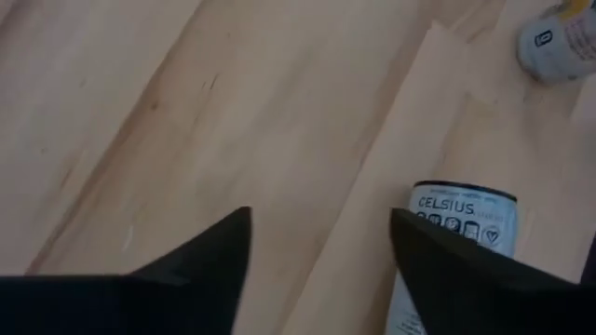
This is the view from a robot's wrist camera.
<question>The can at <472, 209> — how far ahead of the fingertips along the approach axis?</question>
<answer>1.6 inches</answer>
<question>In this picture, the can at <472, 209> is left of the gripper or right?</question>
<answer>Right</answer>
